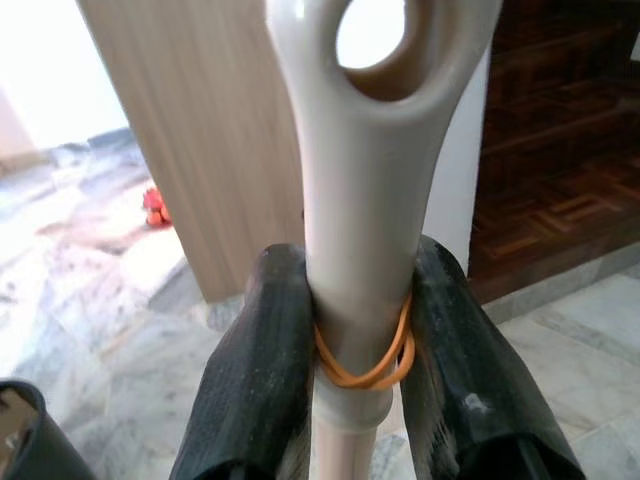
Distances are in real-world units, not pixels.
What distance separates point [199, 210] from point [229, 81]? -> 34.3 centimetres
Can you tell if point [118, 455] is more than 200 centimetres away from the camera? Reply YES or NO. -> NO
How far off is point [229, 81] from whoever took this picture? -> 93.7 centimetres
